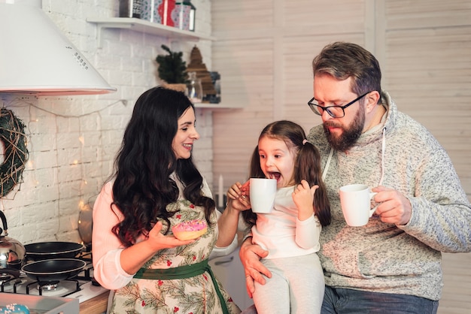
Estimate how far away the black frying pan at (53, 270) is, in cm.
212.9
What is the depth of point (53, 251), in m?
2.341
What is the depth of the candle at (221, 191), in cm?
368.6
